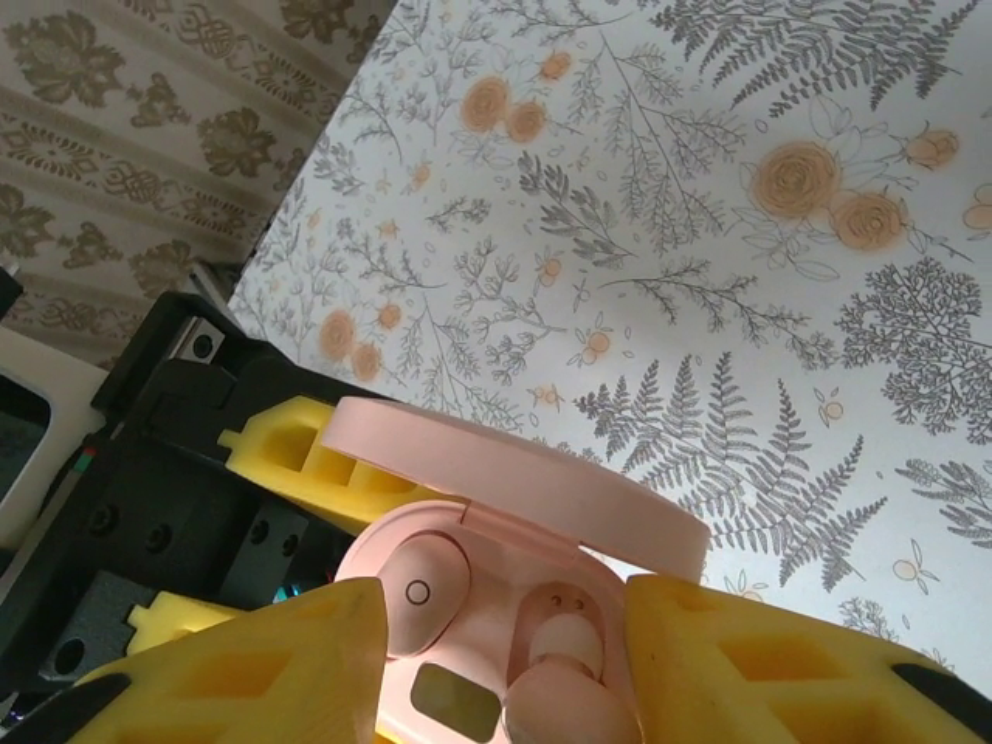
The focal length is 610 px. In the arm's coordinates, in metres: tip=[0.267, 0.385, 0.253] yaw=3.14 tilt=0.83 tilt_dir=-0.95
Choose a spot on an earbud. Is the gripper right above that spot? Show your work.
Earbud: at (425, 574)
Going straight down, the gripper lands at: (529, 596)
Error right in the picture ~ -0.014 m
Error up in the picture ~ 0.004 m
Picture right, in the arm's axes = (cos(yaw), sin(yaw)) = (cos(3.14), sin(3.14)) = (-1.000, 0.002)
Picture up, in the arm's axes = (-sin(yaw), cos(yaw)) = (-0.002, -1.000)
Move = error right * picture right + error up * picture up = -0.014 * (-1.000, 0.002) + 0.004 * (-0.002, -1.000) = (0.014, -0.004) m
New position = tip + move = (0.267, 0.385) + (0.014, -0.004) = (0.281, 0.381) m
Distance to move = sqrt(0.014**2 + (-0.004)**2) = 0.015 m
Lined up (within 0.02 m)? 0.015 < 0.02, so yes
